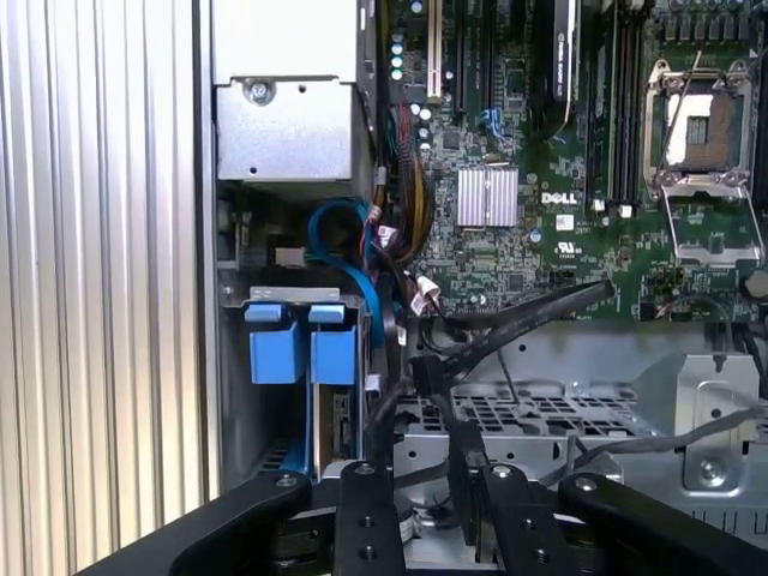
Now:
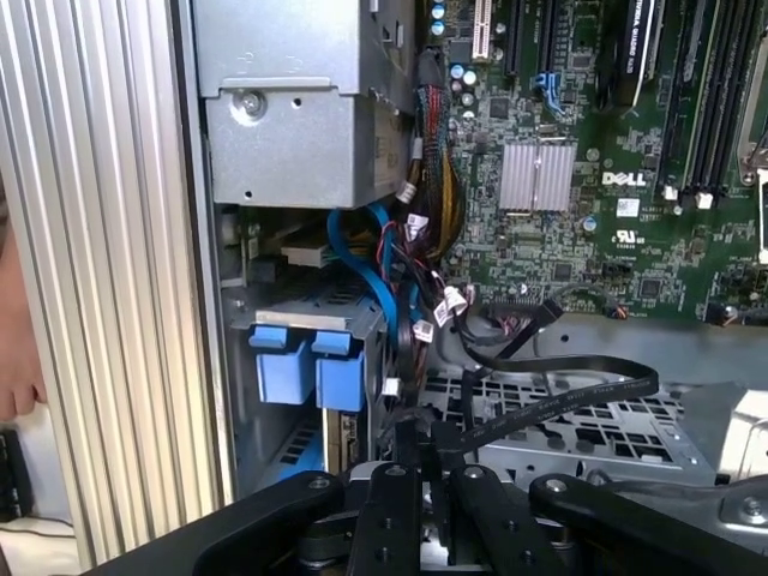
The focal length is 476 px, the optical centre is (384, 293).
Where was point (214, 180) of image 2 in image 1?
[220, 159]
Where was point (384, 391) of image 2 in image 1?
[366, 386]
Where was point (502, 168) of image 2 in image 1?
[457, 190]
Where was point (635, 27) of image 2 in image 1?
[560, 62]
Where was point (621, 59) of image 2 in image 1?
[551, 86]
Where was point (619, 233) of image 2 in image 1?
[560, 245]
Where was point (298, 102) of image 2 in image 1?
[302, 90]
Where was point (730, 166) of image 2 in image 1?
[640, 186]
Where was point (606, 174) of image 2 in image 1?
[544, 194]
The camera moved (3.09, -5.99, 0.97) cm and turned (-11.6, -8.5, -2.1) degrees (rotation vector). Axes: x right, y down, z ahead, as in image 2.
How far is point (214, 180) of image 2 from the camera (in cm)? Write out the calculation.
In image 1: (220, 159)
Lens distortion: small
Without the rotation = (220, 159) rotated by (11.6, 8.5, 2.1) degrees = (293, 50)
Disparity in y = 50 - 180 = -130 px
Pixels from centre = 50 - 293 = -243 px
Depth = (focal length · move down - pixels from centre · move ahead) / disparity = (476 · (-5.99) - (-243) · 0.97) / (-130) = (-2851.24 - (-235.71)) / (-130) = -2615.53 / (-130) = 20.1 cm
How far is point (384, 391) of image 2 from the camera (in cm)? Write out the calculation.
In image 1: (366, 386)
Lens distortion: small
Without the rotation = (366, 386) rotated by (11.6, 8.5, 2.1) degrees = (435, 289)
Disparity in y = 289 - 391 = -102 px
Pixels from centre = 289 - 293 = -4 px
Depth = (focal length · move down - pixels from centre · move ahead) / disparity = (476 · (-5.99) - (-4) · 0.97) / (-102) = (-2851.24 - (-3.88)) / (-102) = -2847.36 / (-102) = 27.9 cm
